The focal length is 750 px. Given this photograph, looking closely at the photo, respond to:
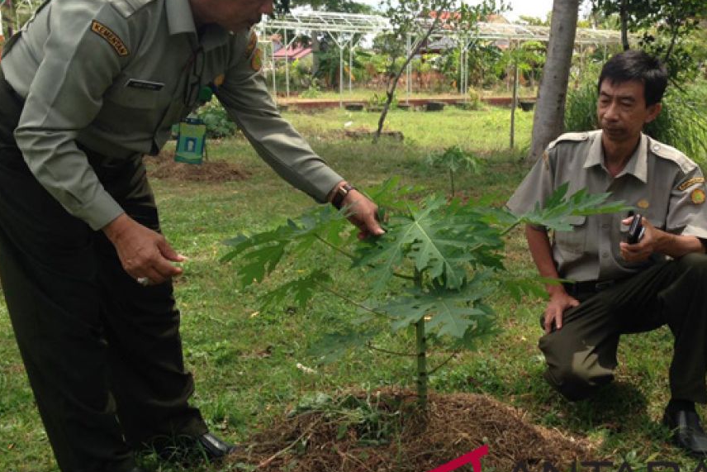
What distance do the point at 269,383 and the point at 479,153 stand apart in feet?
26.8

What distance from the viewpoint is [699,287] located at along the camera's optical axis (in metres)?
2.66

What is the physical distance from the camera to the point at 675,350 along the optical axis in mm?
2735

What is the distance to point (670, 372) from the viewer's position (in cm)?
276

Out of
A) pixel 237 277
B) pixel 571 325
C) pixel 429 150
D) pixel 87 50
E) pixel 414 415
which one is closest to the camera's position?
pixel 87 50

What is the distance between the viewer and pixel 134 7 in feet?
6.84

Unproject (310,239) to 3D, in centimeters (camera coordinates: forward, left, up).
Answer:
(206, 12, -1)

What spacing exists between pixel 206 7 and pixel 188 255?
11.5 ft

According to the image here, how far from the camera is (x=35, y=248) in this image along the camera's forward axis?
2258 millimetres

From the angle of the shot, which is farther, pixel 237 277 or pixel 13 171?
pixel 237 277

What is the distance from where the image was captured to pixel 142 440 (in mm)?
2753

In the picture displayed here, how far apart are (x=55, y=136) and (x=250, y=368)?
1.78 metres

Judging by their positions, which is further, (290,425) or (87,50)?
(290,425)

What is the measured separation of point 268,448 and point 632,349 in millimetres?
1951

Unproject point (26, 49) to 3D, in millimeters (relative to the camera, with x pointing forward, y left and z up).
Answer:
(2194, 935, 537)

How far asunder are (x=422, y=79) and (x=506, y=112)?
8.83 m

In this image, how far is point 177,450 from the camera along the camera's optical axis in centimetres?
272

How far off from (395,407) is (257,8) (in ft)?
4.37

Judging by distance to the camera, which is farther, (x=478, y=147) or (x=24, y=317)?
(x=478, y=147)

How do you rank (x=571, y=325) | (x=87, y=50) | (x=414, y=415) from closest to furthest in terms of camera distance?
1. (x=87, y=50)
2. (x=414, y=415)
3. (x=571, y=325)

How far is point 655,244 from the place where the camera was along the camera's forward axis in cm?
268

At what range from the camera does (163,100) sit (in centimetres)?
228

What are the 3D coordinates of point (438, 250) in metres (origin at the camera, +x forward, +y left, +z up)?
(1.92, -0.22, -0.04)
